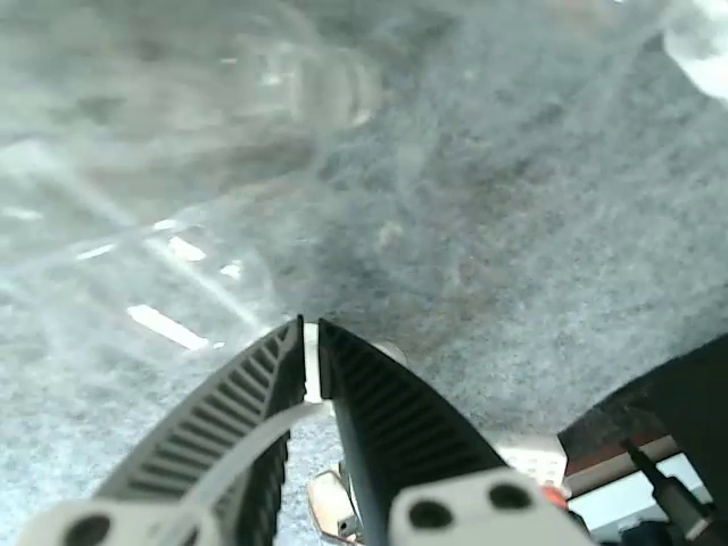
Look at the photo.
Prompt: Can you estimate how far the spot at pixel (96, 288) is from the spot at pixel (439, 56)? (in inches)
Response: Close to 4.8 inches.

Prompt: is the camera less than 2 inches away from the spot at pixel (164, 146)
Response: No.

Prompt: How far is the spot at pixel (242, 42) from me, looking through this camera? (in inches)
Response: It's 4.6 inches away.

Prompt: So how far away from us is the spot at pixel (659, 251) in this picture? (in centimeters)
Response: 17.0 centimeters, roughly.

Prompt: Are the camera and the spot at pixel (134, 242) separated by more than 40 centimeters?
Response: No.

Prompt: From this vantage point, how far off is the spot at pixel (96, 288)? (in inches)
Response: Around 6.3 inches.

